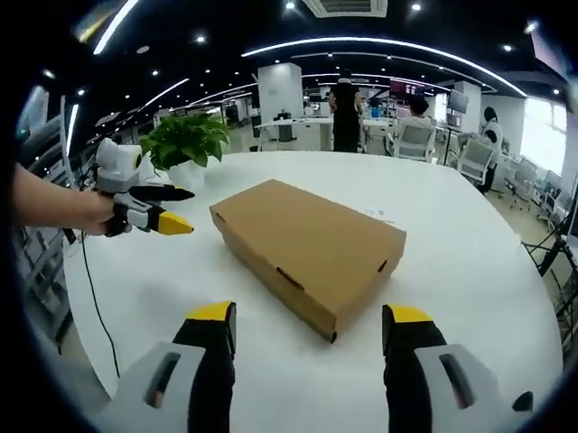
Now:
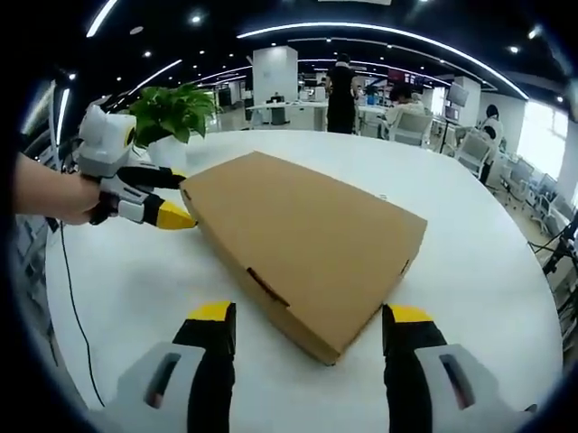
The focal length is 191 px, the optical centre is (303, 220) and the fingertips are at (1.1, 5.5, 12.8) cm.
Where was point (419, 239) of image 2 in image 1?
[400, 246]
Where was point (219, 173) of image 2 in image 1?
[245, 200]
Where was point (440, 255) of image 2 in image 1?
[433, 259]
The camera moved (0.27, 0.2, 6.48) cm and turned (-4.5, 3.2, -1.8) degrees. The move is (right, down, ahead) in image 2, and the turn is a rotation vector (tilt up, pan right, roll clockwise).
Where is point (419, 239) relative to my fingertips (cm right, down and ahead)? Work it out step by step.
Same point in image 1: (400, 246)
Lens distortion: too large to triangulate
Depth by eye ≈ 13.5 cm
Right of the camera ≈ 9.5 cm
Down from the camera ≈ 1.6 cm
From the fingertips = (right, down, depth) - fingertips = (9.5, 1.6, 13.5) - (1.1, 5.5, 12.8) = (8.4, -3.9, 0.7) cm
Between the fingers? no
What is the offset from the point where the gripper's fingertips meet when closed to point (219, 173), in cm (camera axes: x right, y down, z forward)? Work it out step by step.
Same point in image 1: (245, 200)
Lens distortion: too large to triangulate
Depth by eye ≈ 24.5 cm
Right of the camera ≈ -11.8 cm
Down from the camera ≈ -6.6 cm
From the fingertips = (right, down, depth) - fingertips = (-11.8, -6.6, 24.5) - (1.1, 5.5, 12.8) = (-12.9, -12.1, 11.7) cm
Between the fingers? no
